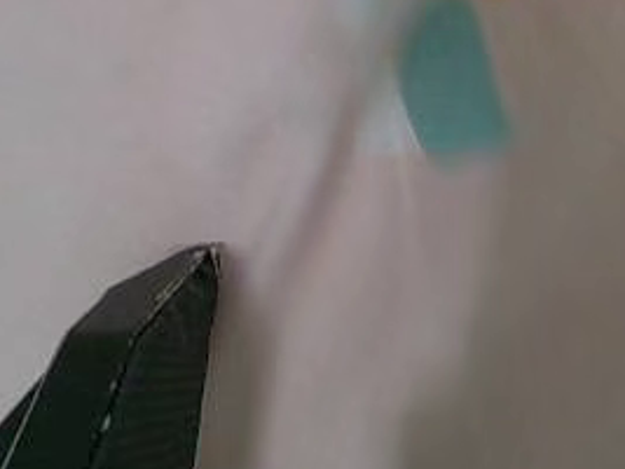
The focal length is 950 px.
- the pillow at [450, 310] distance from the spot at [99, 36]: 5.4 centimeters
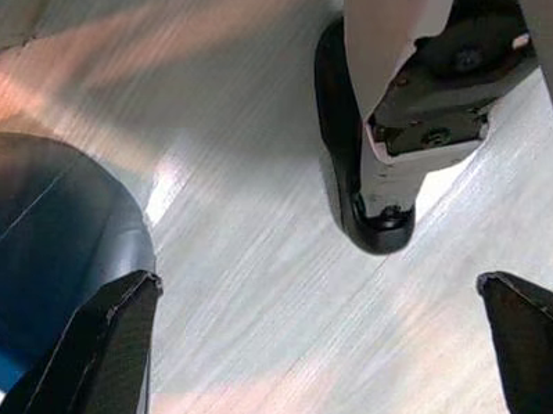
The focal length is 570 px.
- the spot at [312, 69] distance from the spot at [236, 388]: 33.2 centimeters
